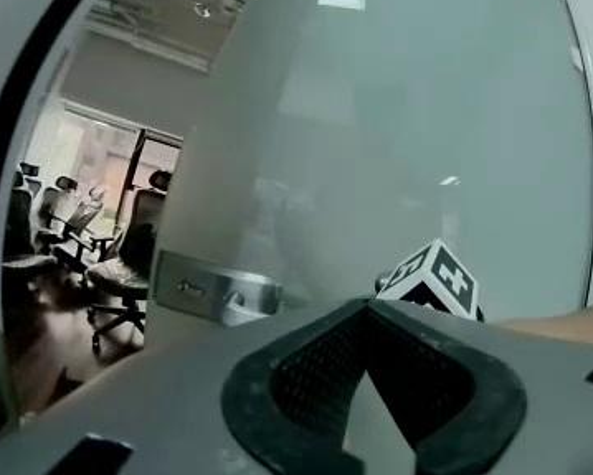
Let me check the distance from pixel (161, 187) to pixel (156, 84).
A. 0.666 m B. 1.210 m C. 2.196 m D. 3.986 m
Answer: C
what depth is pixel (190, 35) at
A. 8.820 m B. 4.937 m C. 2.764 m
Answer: C
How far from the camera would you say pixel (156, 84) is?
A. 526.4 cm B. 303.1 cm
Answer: B
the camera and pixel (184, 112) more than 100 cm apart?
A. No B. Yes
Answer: B
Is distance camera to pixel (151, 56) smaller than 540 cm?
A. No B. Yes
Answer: B
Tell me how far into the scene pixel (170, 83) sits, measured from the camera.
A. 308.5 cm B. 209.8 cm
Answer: A
